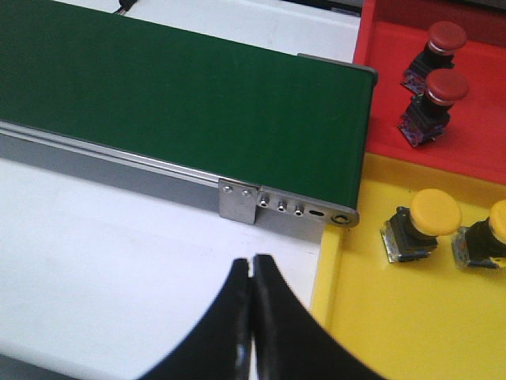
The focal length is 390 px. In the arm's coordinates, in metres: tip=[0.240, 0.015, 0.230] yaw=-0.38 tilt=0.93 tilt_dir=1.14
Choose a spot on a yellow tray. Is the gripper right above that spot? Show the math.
Yellow tray: at (425, 318)
Where the gripper would land: (243, 375)
Offset right in the picture ≈ 0.149 m
Offset up in the picture ≈ 0.041 m
Picture right, in the arm's axes = (cos(yaw), sin(yaw)) = (cos(-0.38), sin(-0.38)) = (0.929, -0.371)
Picture up, in the arm's axes = (-sin(yaw), cos(yaw)) = (0.371, 0.929)
Move = offset right × picture right + offset up × picture up = 0.149 × (0.929, -0.371) + 0.041 × (0.371, 0.929) = (0.154, -0.017) m
Goal = tip + move = (0.240, 0.015) + (0.154, -0.017) = (0.394, -0.002) m
Length of the move = √(0.154² + (-0.017)²) = 0.155 m
Lined up (within 0.02 m)? 0.155 ≥ 0.02, so no
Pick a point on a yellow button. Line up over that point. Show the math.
Yellow button: at (436, 215)
Where the gripper would land: (243, 375)
Offset right in the picture ≈ 0.138 m
Offset up in the picture ≈ 0.096 m
Picture right, in the arm's axes = (cos(yaw), sin(yaw)) = (cos(-0.38), sin(-0.38)) = (0.929, -0.371)
Picture up, in the arm's axes = (-sin(yaw), cos(yaw)) = (0.371, 0.929)
Move = offset right × picture right + offset up × picture up = 0.138 × (0.929, -0.371) + 0.096 × (0.371, 0.929) = (0.164, 0.038) m
Goal = tip + move = (0.240, 0.015) + (0.164, 0.038) = (0.404, 0.053) m
Length of the move = √(0.164² + 0.038²) = 0.168 m
Already lined up (within 0.02 m)? 0.168 ≥ 0.02, so no
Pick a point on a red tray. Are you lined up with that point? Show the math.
Red tray: at (470, 148)
Where the gripper would land: (243, 375)
Offset right in the picture ≈ 0.234 m
Offset up in the picture ≈ 0.210 m
Picture right, in the arm's axes = (cos(yaw), sin(yaw)) = (cos(-0.38), sin(-0.38)) = (0.929, -0.371)
Picture up, in the arm's axes = (-sin(yaw), cos(yaw)) = (0.371, 0.929)
Move = offset right × picture right + offset up × picture up = 0.234 × (0.929, -0.371) + 0.210 × (0.371, 0.929) = (0.295, 0.108) m
Goal = tip + move = (0.240, 0.015) + (0.295, 0.108) = (0.535, 0.123) m
Length of the move = √(0.295² + 0.108²) = 0.314 m
Lined up (within 0.02 m)? 0.314 ≥ 0.02, so no
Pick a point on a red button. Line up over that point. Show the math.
Red button: at (448, 37)
Where the gripper would land: (243, 375)
Offset right in the picture ≈ 0.198 m
Offset up in the picture ≈ 0.287 m
Picture right, in the arm's axes = (cos(yaw), sin(yaw)) = (cos(-0.38), sin(-0.38)) = (0.929, -0.371)
Picture up, in the arm's axes = (-sin(yaw), cos(yaw)) = (0.371, 0.929)
Move = offset right × picture right + offset up × picture up = 0.198 × (0.929, -0.371) + 0.287 × (0.371, 0.929) = (0.290, 0.193) m
Goal = tip + move = (0.240, 0.015) + (0.290, 0.193) = (0.530, 0.208) m
Length of the move = √(0.290² + 0.193²) = 0.348 m
Already lined up (within 0.02 m)? 0.348 ≥ 0.02, so no
